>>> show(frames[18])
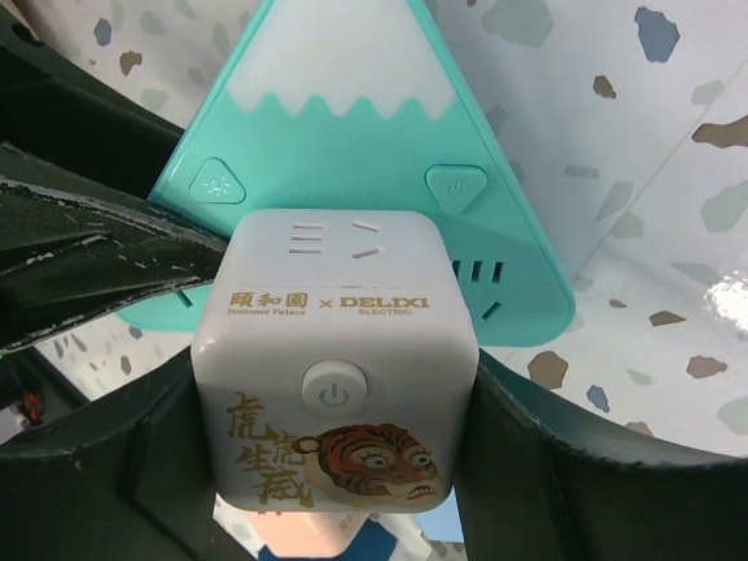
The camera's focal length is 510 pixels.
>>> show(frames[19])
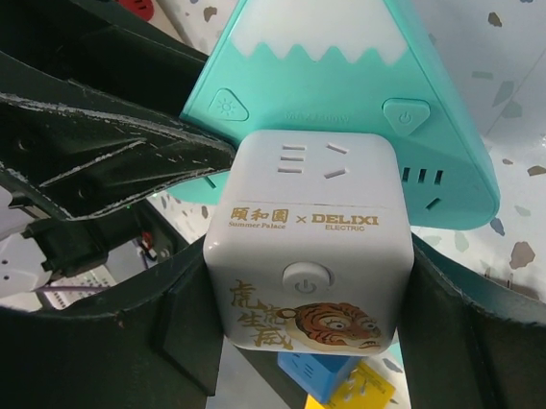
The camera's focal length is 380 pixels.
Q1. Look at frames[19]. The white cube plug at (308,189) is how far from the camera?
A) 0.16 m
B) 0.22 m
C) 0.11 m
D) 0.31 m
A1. C

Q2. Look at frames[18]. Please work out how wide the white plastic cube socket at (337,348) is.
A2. 0.06 m

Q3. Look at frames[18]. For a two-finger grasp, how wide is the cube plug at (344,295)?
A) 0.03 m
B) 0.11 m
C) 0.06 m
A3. C

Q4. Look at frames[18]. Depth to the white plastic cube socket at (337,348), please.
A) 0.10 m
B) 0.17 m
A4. A

